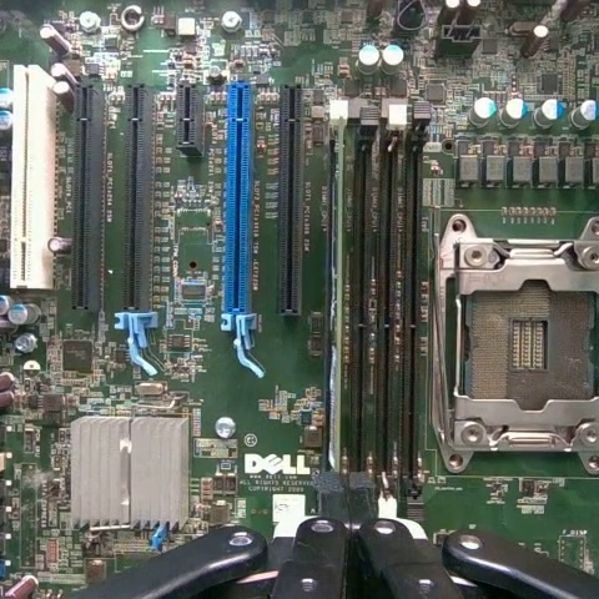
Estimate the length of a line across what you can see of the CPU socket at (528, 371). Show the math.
Actual size ≈ 8.4 cm
Opposite edges: (528, 450), (530, 239)
Apparent size = √((530 − 528)² + (450 − 239)²) = 211 px
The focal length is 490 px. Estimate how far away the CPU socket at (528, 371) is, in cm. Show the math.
Distance = focal length × actual size ÷ apparent size = 490 × 8.4 ÷ 211 = 19.5 cm
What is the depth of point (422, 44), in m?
0.20
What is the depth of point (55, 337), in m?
0.20
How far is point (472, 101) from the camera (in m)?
0.20
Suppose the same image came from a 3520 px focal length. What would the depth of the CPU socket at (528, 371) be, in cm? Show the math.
Distance = focal length × actual size ÷ apparent size = 3520 × 8.4 ÷ 211 = 140.1 cm
